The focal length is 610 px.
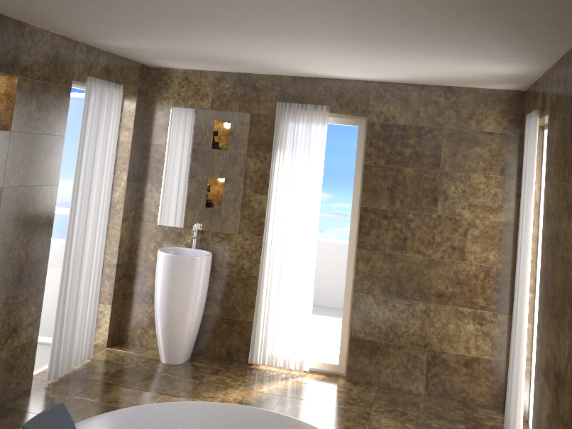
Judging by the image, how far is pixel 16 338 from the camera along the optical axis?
4.45 metres

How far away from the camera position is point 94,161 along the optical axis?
490 cm

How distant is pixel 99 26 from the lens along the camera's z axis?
3801 millimetres

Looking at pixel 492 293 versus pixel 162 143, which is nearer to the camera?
pixel 492 293

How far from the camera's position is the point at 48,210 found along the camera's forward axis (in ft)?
14.9

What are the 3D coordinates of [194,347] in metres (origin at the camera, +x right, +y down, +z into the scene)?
(-0.80, 1.13, 5.71)

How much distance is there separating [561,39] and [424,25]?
27.4 inches

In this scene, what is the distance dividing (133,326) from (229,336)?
902mm

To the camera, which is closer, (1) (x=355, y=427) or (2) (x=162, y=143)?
(1) (x=355, y=427)

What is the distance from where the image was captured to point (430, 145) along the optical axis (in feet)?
16.7

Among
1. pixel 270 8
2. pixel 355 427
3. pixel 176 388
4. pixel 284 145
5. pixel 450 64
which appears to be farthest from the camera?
pixel 284 145

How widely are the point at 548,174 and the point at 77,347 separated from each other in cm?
373

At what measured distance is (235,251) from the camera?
18.2 feet

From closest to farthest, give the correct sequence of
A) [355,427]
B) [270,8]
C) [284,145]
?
[270,8], [355,427], [284,145]

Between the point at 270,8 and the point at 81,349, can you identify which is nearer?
the point at 270,8

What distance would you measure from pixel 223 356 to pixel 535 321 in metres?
2.59

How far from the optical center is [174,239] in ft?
18.7

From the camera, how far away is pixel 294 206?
5370 millimetres

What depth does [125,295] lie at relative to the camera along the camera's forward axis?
5.84m

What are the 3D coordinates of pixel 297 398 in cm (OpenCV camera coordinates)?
(9, 134, 495)

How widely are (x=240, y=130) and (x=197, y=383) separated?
2.07m

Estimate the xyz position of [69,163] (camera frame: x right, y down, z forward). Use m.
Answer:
(-1.94, -0.47, 5.58)

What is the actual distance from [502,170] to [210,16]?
114 inches
